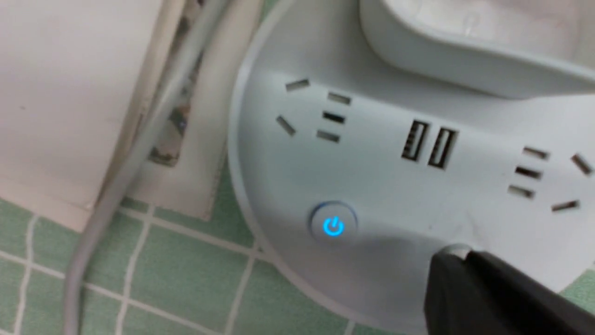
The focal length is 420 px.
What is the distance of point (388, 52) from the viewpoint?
11.8 centimetres

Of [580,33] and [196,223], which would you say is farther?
[196,223]

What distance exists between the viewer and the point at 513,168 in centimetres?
13.4

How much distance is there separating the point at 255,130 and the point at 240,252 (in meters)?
0.063

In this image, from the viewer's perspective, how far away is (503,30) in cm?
13.1

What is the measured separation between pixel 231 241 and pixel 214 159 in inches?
1.43

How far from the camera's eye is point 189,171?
6.78 inches

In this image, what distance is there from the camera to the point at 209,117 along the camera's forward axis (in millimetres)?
168

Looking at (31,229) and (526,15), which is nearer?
(526,15)

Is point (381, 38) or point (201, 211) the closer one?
point (381, 38)

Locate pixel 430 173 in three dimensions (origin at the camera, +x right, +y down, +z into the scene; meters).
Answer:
(0.040, 0.000, 0.137)

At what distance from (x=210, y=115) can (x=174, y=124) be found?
0.050 ft

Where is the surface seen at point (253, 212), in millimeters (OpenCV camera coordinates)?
(-19, 13, 148)

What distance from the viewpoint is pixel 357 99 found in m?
0.135

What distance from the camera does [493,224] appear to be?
5.42 inches

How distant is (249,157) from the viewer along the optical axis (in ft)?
0.473

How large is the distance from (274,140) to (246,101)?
0.053 feet

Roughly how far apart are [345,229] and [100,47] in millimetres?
99

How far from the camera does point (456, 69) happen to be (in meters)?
0.107

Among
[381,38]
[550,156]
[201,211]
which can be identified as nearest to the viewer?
[381,38]

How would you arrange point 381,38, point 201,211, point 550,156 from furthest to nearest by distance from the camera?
1. point 201,211
2. point 550,156
3. point 381,38

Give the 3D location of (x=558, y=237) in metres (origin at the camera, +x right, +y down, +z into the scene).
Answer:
(0.081, 0.020, 0.137)

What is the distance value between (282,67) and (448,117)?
0.181ft
